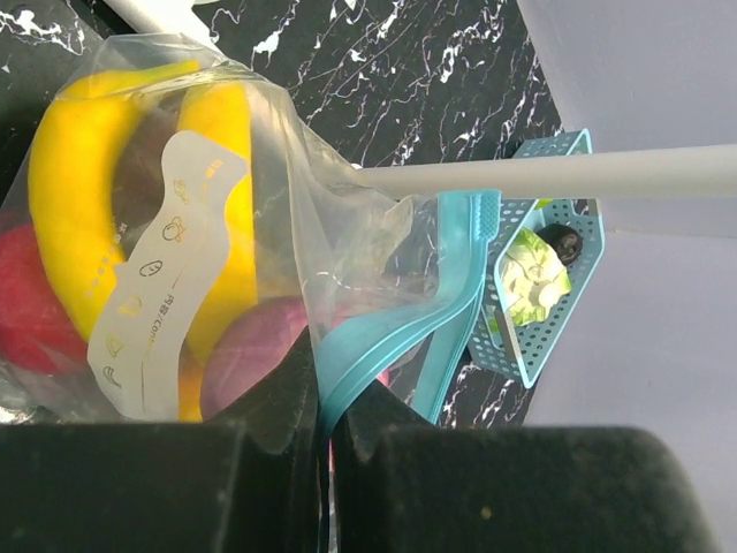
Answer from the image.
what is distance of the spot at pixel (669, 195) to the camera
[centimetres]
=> I'd say 26.5 cm.
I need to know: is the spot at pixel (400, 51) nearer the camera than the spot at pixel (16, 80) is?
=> no
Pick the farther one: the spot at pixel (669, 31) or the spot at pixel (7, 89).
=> I think the spot at pixel (669, 31).
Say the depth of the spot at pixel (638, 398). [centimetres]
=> Looks like 83.9 cm.
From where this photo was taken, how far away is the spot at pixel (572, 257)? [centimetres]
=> Its depth is about 75.8 cm.
